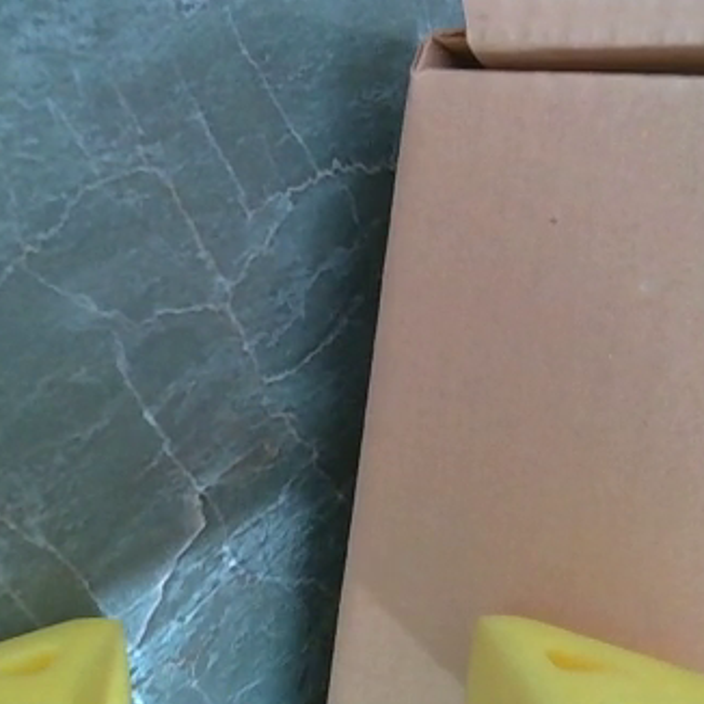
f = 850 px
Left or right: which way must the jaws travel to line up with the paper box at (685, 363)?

right

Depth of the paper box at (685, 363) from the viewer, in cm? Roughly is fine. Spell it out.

eight centimetres

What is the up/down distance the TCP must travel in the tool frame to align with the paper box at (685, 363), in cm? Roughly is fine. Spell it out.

up by three centimetres

